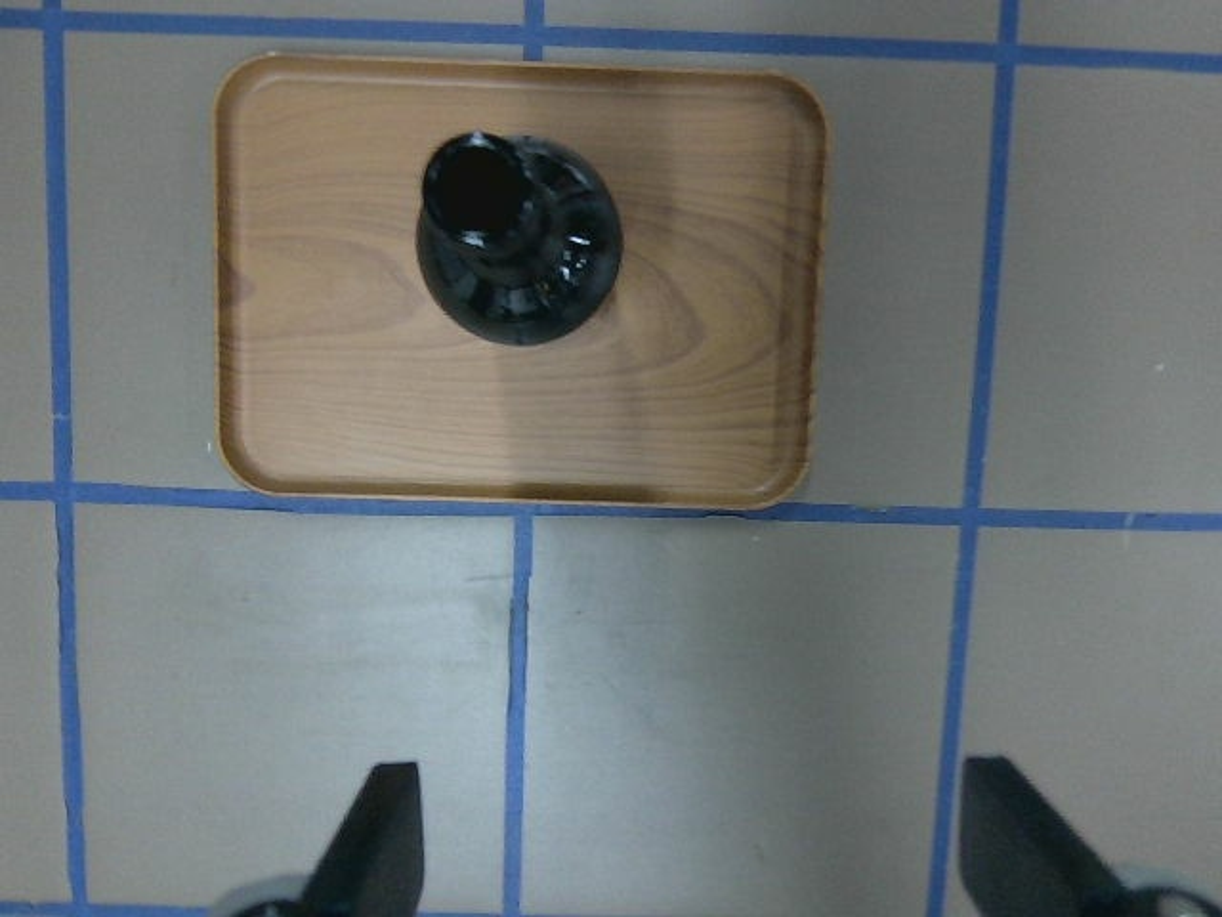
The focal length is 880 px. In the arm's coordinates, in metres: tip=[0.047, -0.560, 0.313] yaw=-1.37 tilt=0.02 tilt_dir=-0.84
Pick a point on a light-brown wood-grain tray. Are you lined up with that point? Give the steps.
Light-brown wood-grain tray: pixel (354, 390)
Spot straight below the gripper: (631, 511)
Offset right in the image ≈ -0.146 m
Offset up in the image ≈ 0.066 m
Image right, in the arm's axes = (cos(yaw), sin(yaw)) = (cos(-1.37), sin(-1.37)) = (0.199, -0.980)
Image up, in the arm's axes = (-sin(yaw), cos(yaw)) = (0.980, 0.199)
Move = offset right × image right + offset up × image up = -0.146 × (0.199, -0.980) + 0.066 × (0.980, 0.199) = (0.036, 0.156) m
Goal = tip + move = (0.047, -0.560) + (0.036, 0.156) = (0.083, -0.404) m
Length of the move = √(0.036² + 0.156²) = 0.160 m
Lined up (within 0.02 m)? 0.160 ≥ 0.02, so no
